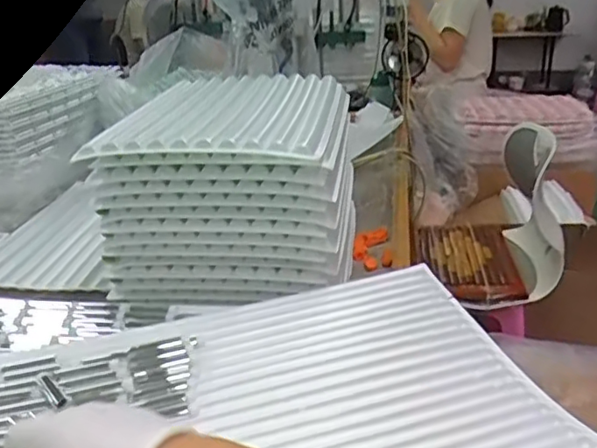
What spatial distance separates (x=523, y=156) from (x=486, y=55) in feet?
4.084

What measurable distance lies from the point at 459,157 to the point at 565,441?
1675mm

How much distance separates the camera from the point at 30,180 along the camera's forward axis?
120.3 cm

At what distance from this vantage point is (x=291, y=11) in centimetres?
113.2

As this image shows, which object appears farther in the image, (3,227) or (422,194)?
(422,194)

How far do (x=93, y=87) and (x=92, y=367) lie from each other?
1.030 meters

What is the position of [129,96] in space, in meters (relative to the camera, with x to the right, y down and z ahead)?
(-0.398, -0.299, 1.376)

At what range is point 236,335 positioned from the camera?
0.637 metres

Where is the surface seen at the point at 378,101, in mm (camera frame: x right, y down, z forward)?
(256, -390, 1871)

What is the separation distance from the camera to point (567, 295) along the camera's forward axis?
178.4cm

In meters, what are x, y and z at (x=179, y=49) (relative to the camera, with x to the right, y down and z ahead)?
(-0.366, -0.538, 1.807)

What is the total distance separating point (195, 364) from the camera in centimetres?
58.3

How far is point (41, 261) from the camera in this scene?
989 millimetres

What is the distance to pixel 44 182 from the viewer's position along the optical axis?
1238mm

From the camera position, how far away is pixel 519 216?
1.850 m

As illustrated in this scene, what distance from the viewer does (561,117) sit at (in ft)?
6.731

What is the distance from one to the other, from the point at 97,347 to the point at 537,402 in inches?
17.21

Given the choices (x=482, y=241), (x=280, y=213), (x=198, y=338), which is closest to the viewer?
(x=198, y=338)

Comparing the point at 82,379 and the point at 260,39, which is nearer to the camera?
the point at 82,379

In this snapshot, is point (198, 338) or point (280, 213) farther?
point (280, 213)

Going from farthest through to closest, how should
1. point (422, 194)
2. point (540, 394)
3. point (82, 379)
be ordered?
point (422, 194), point (82, 379), point (540, 394)

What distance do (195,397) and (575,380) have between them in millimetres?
747

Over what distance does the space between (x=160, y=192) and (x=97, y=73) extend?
2.908 feet
